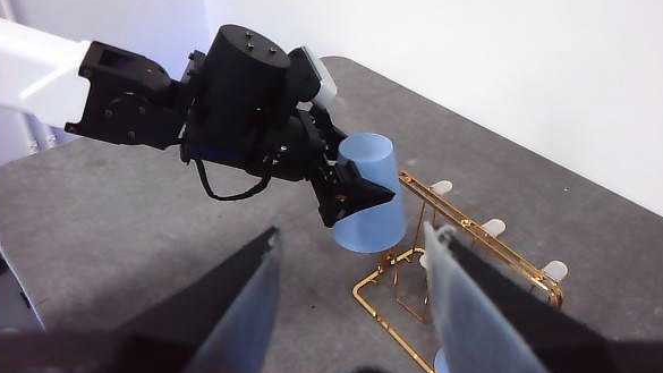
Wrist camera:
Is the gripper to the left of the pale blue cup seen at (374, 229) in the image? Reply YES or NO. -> YES
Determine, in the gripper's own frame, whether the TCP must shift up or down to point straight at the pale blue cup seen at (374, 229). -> down
